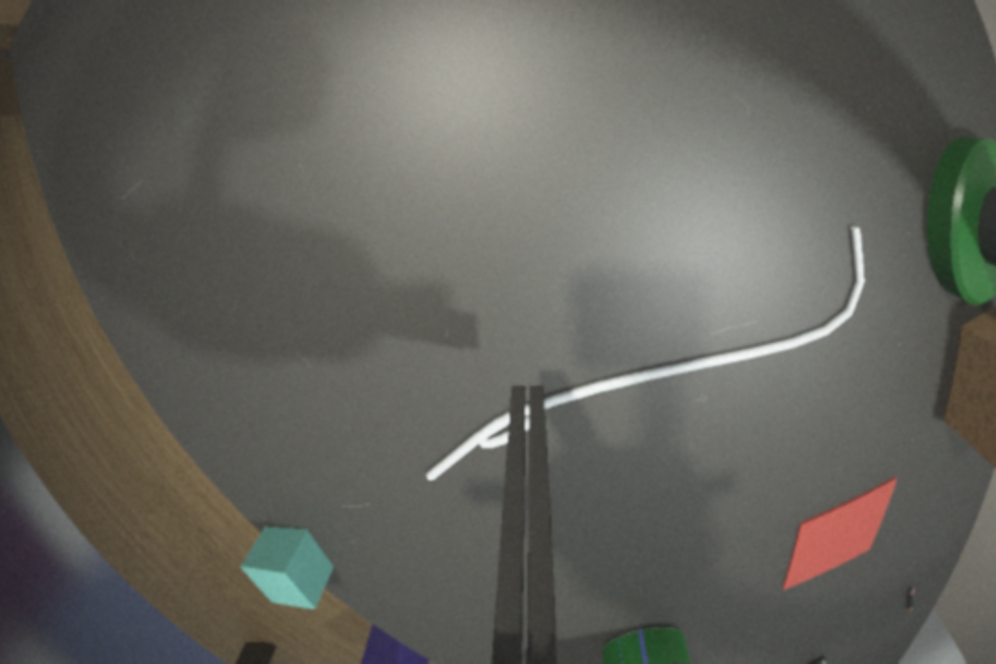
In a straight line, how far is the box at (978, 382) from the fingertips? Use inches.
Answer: 10.8
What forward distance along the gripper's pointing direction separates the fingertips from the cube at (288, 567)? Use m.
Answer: 0.011
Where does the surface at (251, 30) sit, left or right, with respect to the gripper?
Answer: left
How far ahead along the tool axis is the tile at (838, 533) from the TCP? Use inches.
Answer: 1.4
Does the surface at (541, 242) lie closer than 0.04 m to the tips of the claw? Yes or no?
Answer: No.
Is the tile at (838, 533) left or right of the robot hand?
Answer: right
